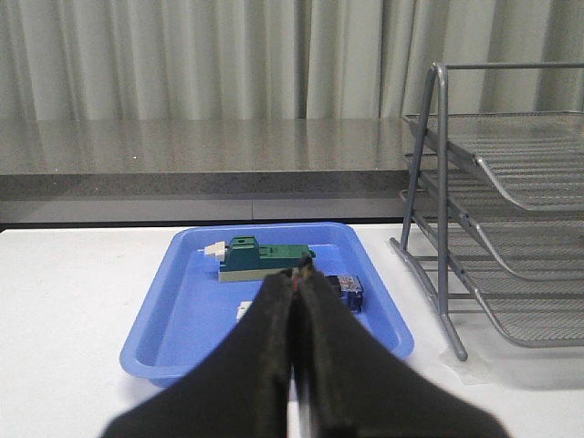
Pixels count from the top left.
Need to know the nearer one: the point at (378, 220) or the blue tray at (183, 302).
Pretty sure it's the blue tray at (183, 302).
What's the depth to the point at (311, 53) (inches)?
About 49 inches.
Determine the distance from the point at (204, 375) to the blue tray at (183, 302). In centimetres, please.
approx 47 centimetres
